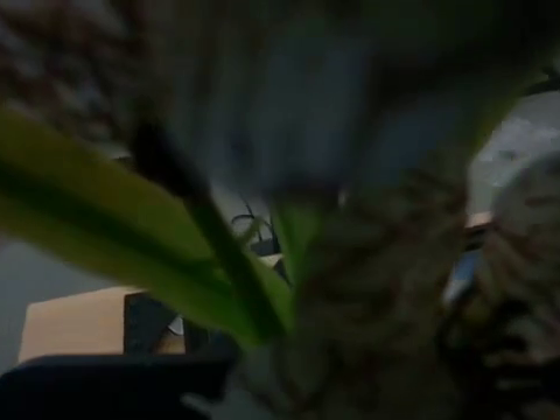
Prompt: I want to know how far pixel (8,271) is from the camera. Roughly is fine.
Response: Roughly 136 centimeters

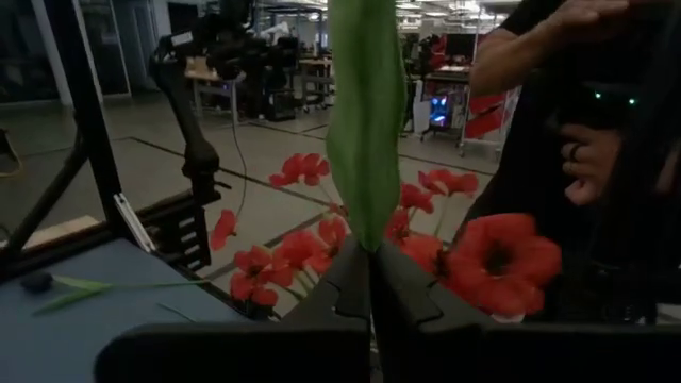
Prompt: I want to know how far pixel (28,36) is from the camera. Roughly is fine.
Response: Roughly 465 centimeters

